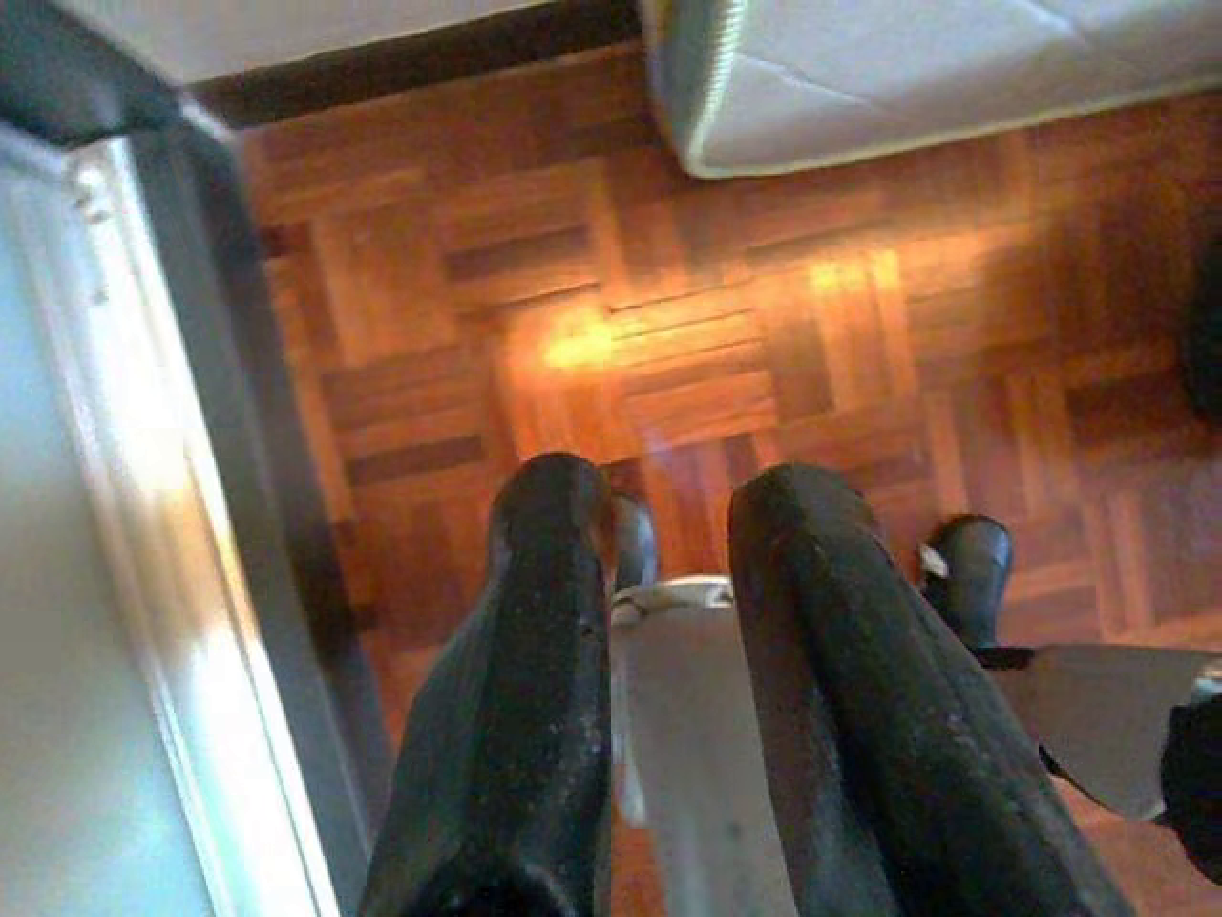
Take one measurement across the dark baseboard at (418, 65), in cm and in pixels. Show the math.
Real size ≈ 4.2 cm
Edge pixels: (412, 37), (424, 87)
Apparent size = sqrt((424 - 412)^2 + (87 - 37)^2) = 51 px
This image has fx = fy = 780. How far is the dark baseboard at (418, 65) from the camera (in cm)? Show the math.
Depth = focal length * real size / apparent size = 780 * 4.2 / 51 = 64.2 cm
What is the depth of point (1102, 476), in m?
0.682
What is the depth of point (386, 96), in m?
0.652
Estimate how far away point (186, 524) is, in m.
0.576
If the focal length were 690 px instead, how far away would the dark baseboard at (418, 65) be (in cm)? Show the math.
Depth = focal length * real size / apparent size = 690 * 4.2 / 51 = 56.8 cm
